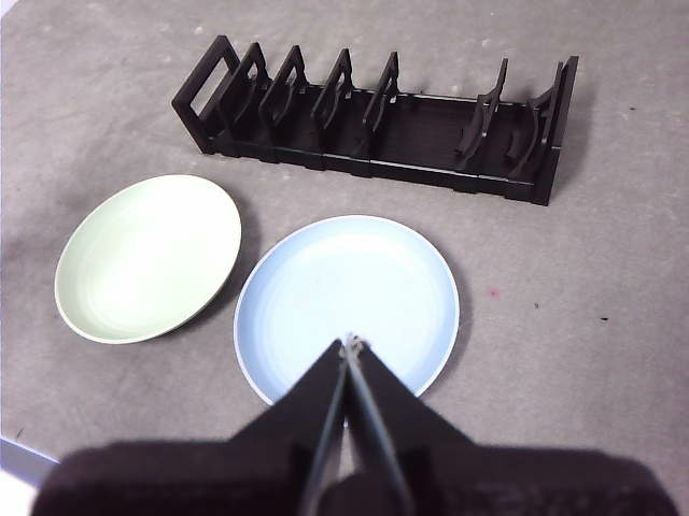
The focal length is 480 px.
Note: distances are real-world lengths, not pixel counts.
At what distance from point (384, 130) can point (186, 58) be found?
0.342 m

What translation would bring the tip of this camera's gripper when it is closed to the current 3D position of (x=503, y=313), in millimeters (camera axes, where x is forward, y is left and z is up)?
(287, -130, -23)

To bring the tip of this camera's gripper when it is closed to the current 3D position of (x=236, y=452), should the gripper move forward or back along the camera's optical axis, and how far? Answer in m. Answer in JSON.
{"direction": "back", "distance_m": 0.077}

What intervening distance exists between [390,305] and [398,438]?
36.4cm

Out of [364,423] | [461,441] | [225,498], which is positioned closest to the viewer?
[225,498]

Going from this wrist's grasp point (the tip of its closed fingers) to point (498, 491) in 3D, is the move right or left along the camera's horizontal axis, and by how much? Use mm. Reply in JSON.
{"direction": "right", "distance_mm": 16}

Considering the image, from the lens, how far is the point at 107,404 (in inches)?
17.58

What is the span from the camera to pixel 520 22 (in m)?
0.605

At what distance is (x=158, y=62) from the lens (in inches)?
27.64

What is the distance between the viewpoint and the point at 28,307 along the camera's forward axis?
0.522m

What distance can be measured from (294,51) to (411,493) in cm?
54.8

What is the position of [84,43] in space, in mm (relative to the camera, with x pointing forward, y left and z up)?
(764, 422, 335)

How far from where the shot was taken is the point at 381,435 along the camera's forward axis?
0.277ft

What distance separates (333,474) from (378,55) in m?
0.602

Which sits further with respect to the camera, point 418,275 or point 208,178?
point 208,178

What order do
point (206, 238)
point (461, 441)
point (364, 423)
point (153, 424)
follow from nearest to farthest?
point (461, 441) < point (364, 423) < point (153, 424) < point (206, 238)

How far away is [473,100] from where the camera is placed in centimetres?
52.3

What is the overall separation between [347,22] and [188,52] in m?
0.232

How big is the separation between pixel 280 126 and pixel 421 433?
522mm

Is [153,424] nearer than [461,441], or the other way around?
[461,441]

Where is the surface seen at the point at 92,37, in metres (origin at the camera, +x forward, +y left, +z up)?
(0.770, 0.413, 0.348)

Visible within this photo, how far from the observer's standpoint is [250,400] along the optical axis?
16.70 inches

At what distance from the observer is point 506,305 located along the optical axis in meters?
0.424

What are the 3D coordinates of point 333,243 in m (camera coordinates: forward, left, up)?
(0.490, 0.020, 0.013)

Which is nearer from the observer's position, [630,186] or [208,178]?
[630,186]

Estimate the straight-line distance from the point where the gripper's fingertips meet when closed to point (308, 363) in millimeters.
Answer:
308

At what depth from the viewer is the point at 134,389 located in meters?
0.450
